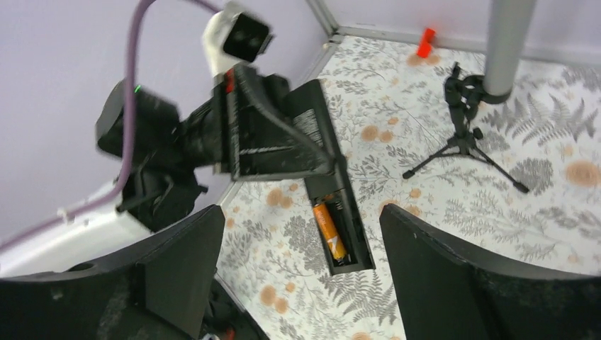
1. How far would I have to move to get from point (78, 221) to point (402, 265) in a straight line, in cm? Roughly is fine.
~35 centimetres
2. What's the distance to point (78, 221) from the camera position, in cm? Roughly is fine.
~33 centimetres
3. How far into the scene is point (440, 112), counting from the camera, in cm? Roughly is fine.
~60 centimetres
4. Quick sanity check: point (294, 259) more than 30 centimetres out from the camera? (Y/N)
Y
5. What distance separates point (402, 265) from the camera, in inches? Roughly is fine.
~5 inches
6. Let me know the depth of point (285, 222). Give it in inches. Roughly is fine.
~27 inches
